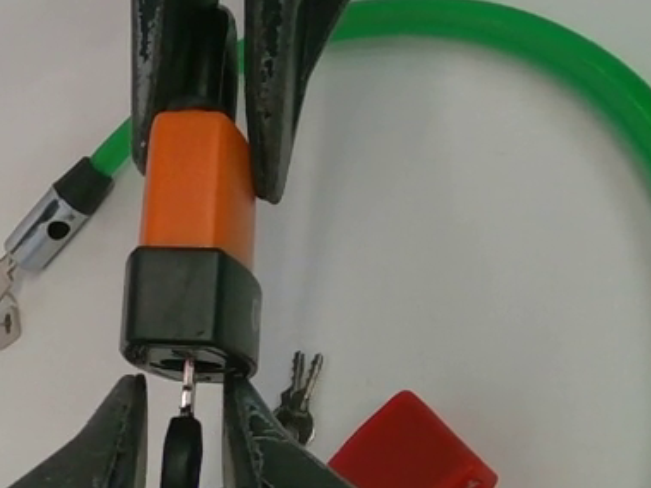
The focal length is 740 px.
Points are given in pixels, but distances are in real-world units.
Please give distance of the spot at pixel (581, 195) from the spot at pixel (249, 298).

0.130m

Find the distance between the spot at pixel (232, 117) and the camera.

0.137m

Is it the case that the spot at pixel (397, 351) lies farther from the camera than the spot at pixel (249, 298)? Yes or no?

yes

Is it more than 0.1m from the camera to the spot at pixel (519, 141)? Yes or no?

yes

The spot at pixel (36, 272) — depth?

0.340m

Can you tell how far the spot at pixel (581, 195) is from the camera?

0.220m

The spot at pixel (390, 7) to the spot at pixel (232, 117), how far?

0.156m

